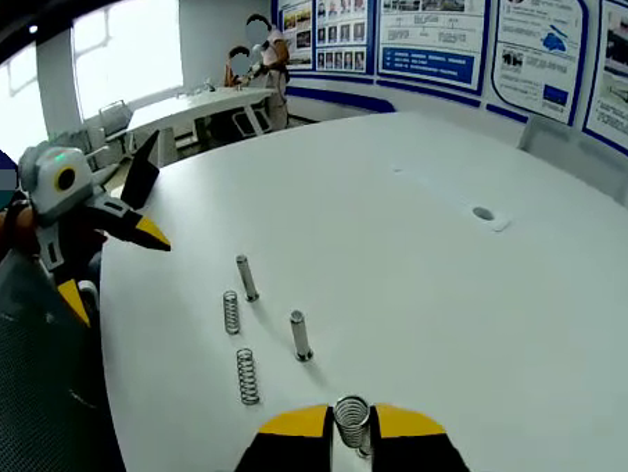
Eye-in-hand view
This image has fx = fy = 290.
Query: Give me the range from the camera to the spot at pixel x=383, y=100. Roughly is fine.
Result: The depth of the spot at pixel x=383, y=100 is 2.7 meters.
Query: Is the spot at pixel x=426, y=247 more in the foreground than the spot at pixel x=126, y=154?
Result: yes
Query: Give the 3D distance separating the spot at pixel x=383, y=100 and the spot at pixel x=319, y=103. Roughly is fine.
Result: A straight line from the spot at pixel x=383, y=100 to the spot at pixel x=319, y=103 would be 1.1 meters long.
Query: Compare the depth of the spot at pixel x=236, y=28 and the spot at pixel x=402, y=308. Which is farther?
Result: Out of the spot at pixel x=236, y=28 and the spot at pixel x=402, y=308, the one further from the camera is the spot at pixel x=236, y=28.
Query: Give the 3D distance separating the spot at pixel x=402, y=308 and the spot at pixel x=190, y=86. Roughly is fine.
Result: Measured point to point, the spot at pixel x=402, y=308 and the spot at pixel x=190, y=86 are 4.4 meters apart.
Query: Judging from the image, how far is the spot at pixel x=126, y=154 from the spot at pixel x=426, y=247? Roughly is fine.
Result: Between the spot at pixel x=126, y=154 and the spot at pixel x=426, y=247, the distance is 4.4 meters.
